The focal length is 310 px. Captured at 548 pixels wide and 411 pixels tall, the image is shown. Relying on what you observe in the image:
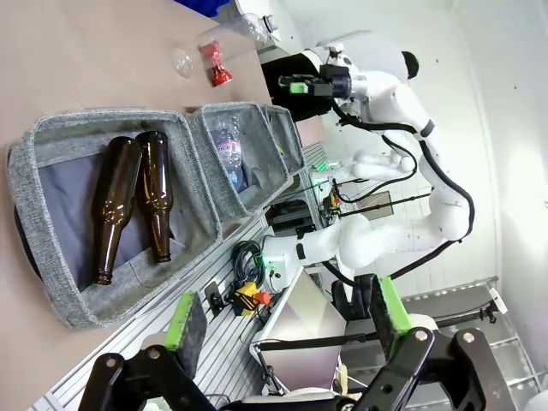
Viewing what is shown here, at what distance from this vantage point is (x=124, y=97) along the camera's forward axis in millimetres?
445

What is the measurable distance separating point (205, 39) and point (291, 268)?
0.79m

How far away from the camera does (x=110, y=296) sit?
350 mm

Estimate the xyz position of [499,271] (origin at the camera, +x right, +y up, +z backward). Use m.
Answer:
(3.018, -0.826, -3.314)

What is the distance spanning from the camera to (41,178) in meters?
0.29

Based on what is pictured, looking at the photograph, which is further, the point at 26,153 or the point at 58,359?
the point at 58,359

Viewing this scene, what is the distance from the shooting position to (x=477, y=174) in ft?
9.97

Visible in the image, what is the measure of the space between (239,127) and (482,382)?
78.7 cm

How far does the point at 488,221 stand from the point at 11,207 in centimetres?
413.9

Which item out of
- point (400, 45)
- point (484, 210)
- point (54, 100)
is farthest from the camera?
point (484, 210)

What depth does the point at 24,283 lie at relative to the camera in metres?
0.24

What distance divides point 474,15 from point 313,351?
3.11 metres

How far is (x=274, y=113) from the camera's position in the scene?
1067mm

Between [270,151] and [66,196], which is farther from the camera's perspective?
[270,151]

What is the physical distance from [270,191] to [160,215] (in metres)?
0.35

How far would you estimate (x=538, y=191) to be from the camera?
201.1cm

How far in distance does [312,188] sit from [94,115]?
6.129ft

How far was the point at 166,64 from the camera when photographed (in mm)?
567

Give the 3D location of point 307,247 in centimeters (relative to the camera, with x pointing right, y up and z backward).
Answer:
(11.5, -12.6, -105.2)

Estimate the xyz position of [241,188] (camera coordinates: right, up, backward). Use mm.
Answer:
(-82, 53, -767)

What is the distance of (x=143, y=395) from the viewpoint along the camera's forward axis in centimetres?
8.8

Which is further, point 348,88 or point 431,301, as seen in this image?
point 431,301

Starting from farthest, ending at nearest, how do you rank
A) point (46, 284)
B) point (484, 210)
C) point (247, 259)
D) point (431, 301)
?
point (431, 301)
point (484, 210)
point (247, 259)
point (46, 284)
